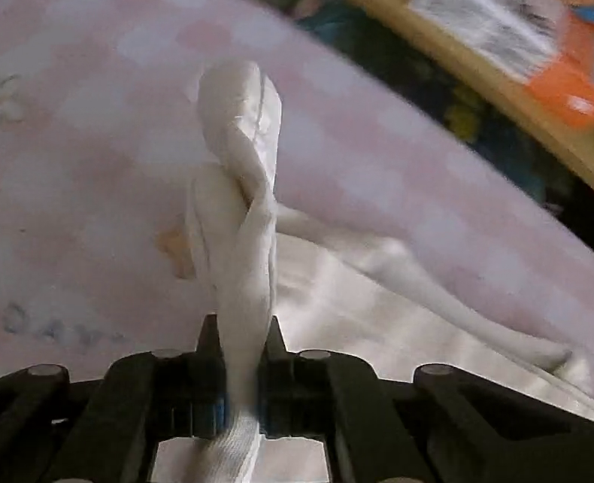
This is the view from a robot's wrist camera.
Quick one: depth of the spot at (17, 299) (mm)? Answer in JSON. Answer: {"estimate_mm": 226}
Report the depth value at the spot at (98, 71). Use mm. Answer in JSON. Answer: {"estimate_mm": 269}
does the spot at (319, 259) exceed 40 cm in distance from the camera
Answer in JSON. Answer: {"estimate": false}
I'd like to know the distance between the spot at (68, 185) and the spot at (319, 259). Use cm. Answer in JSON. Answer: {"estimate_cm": 12.4}
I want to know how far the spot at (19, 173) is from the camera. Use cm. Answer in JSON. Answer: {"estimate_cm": 24.2}
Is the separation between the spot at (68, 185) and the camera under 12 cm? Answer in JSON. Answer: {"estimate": false}
